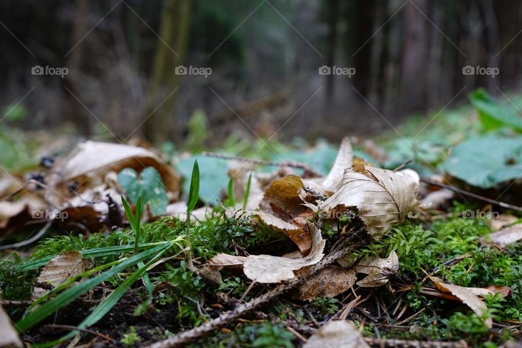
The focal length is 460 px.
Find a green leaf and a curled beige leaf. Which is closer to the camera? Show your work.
Green leaf: at (518, 158), depth ≈ 38.3 cm
Curled beige leaf: at (375, 197), depth ≈ 24.3 cm
Compare the depths: 24.3 < 38.3
Closer to the camera: curled beige leaf
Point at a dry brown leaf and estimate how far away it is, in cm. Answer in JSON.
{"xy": [112, 162], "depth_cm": 35.9}
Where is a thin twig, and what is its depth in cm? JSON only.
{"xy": [486, 198], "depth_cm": 33.4}
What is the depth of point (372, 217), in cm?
24.1
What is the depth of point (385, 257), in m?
0.24
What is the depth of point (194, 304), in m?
0.22
